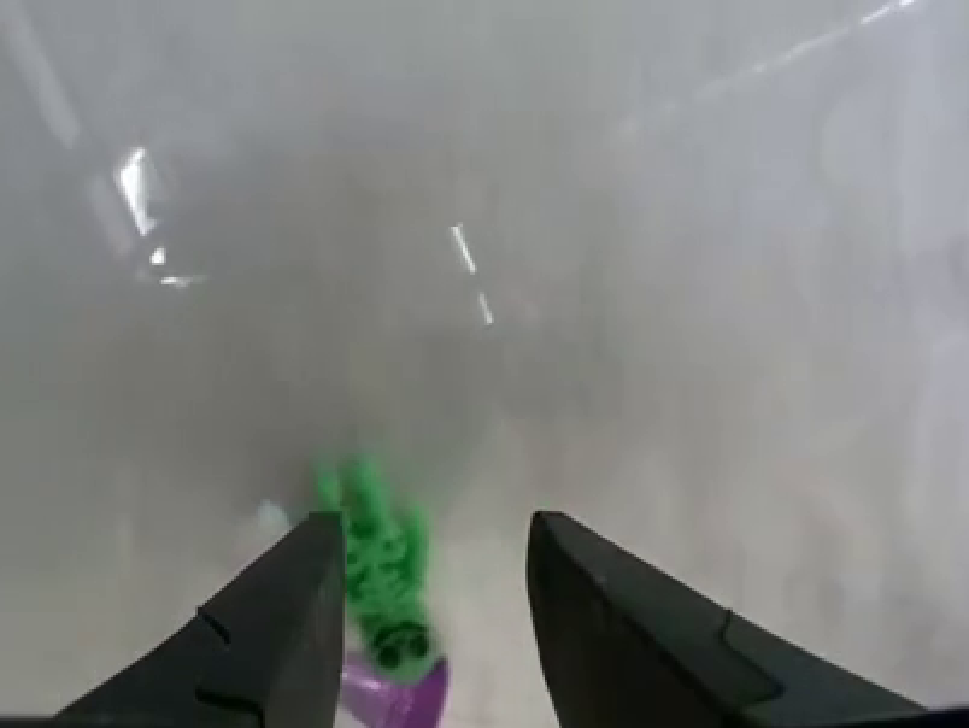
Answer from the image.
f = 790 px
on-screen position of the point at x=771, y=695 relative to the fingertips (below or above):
Below.
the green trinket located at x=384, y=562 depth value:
12 cm.
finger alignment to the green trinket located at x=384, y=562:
1 cm to the left; 1 cm down.
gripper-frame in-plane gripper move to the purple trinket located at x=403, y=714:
1 cm to the left; 4 cm down.
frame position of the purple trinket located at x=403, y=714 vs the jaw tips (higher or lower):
Lower.
